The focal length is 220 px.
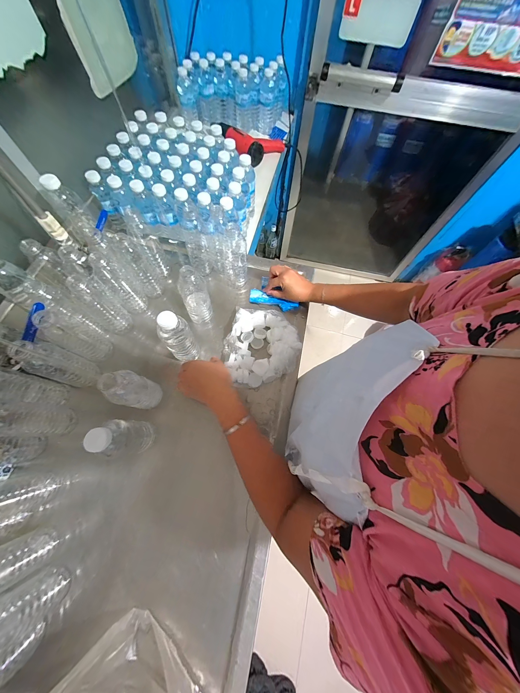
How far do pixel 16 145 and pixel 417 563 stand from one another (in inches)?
32.99

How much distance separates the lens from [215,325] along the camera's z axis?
564 millimetres

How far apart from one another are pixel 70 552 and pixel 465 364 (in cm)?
67.8

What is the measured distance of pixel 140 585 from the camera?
0.379 meters

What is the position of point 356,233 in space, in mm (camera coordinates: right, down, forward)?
(844, -996, 1940)

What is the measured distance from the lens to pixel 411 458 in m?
0.178

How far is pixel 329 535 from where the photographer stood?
0.224m

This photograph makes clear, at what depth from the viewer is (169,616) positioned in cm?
37.6

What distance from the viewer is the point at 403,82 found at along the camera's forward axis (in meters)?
0.789

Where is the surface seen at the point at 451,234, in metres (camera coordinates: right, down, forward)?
(1.129, -0.661, 1.302)

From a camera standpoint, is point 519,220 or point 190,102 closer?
point 190,102

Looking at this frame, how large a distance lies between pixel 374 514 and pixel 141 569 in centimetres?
44.1

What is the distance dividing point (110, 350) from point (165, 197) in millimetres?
408

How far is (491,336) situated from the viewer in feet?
0.634

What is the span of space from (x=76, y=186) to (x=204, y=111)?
679mm

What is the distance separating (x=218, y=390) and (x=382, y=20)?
1270 millimetres

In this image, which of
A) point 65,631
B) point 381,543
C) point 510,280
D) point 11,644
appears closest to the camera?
point 381,543

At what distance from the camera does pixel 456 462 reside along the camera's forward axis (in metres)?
0.156

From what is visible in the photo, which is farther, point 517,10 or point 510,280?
point 517,10

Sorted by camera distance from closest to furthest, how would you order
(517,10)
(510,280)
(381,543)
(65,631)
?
(381,543) → (510,280) → (65,631) → (517,10)

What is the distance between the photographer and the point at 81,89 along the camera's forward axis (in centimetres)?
55.4

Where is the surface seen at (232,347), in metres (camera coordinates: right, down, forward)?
(-0.067, 0.002, 0.536)

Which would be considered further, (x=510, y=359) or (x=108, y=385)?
(x=108, y=385)
